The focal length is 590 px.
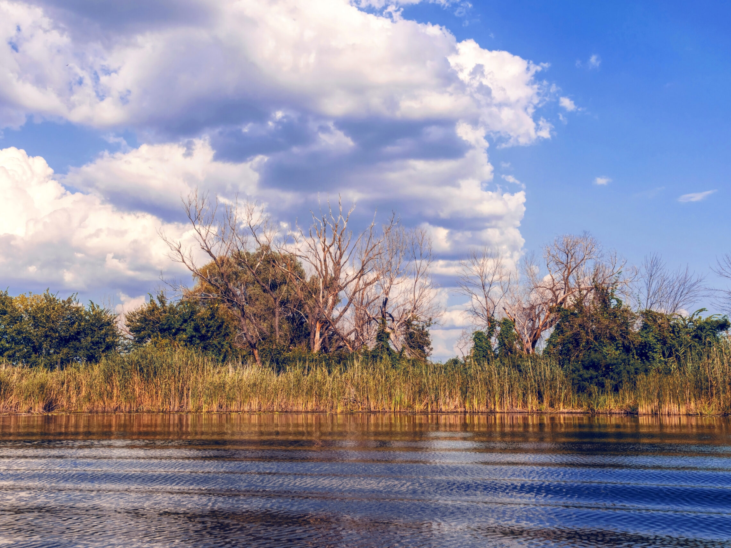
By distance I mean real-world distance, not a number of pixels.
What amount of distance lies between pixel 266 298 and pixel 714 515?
42.8m

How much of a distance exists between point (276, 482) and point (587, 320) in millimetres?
24911

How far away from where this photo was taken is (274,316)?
46.8 m

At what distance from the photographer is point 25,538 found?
532 centimetres

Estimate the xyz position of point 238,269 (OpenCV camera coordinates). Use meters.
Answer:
(-10.35, -0.35, 48.14)

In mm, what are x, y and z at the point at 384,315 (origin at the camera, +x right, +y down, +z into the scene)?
(1283, 2881, 41207)

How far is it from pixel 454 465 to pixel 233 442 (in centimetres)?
540

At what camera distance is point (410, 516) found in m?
6.15

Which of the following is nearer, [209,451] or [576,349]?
[209,451]

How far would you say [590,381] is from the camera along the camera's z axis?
23.6m

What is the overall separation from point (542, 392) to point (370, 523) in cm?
1839

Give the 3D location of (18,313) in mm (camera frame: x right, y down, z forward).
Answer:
(-21119, 2437, 35642)

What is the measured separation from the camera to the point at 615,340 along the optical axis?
28.5 metres

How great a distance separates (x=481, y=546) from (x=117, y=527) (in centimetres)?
345

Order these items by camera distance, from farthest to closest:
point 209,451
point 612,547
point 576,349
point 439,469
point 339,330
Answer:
point 339,330 > point 576,349 > point 209,451 > point 439,469 > point 612,547

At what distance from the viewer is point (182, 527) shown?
575cm

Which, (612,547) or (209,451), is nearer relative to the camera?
(612,547)

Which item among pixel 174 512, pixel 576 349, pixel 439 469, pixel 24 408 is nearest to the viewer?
pixel 174 512

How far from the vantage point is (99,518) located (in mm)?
6034

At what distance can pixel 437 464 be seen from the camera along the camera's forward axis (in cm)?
941

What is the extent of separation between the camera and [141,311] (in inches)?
1514

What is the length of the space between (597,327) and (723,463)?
20570 mm
